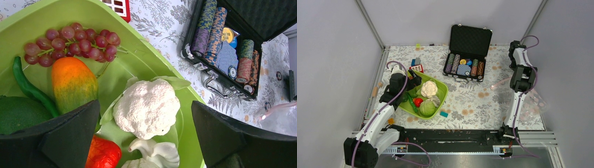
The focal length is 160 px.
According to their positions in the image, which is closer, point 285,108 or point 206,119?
point 206,119

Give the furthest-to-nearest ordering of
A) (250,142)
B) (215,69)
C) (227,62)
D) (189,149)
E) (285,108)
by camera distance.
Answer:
(285,108) → (227,62) → (215,69) → (189,149) → (250,142)

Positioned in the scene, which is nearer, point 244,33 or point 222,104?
point 222,104

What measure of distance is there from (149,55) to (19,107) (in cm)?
19.3

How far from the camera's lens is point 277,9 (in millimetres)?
467

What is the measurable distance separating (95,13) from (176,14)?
0.24m

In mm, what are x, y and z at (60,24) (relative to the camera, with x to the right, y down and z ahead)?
(-132, -91, 235)

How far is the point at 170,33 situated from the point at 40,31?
10.75 inches

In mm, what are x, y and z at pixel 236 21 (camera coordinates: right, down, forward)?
(269, -191, 477)

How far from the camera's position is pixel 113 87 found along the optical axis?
29.8 cm

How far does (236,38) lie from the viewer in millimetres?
506

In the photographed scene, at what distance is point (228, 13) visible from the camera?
0.46 metres

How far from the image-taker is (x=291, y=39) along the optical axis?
2.462ft

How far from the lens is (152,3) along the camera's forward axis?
373mm

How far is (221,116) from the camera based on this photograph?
101 millimetres

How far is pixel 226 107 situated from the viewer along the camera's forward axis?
46.0 cm

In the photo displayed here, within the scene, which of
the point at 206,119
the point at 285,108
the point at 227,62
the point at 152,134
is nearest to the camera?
the point at 206,119

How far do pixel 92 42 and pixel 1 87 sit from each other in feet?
0.46

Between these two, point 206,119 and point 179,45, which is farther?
point 179,45

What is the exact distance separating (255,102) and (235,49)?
210mm

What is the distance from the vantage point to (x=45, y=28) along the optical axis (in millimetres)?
221

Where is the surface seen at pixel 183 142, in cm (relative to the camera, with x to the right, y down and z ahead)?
(7.4, 12.5, 33.5)

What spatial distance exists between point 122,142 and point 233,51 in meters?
0.41
